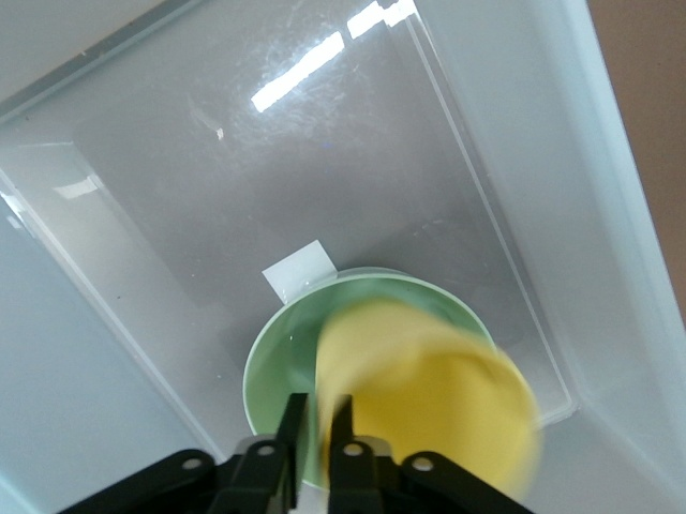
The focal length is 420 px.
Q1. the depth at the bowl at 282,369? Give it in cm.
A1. 22 cm

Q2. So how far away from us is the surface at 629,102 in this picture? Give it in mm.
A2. 201 mm

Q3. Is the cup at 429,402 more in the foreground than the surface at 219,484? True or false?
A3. false

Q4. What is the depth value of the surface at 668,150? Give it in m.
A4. 0.21 m

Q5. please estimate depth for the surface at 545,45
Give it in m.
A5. 0.19 m

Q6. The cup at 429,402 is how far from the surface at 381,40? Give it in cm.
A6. 17 cm

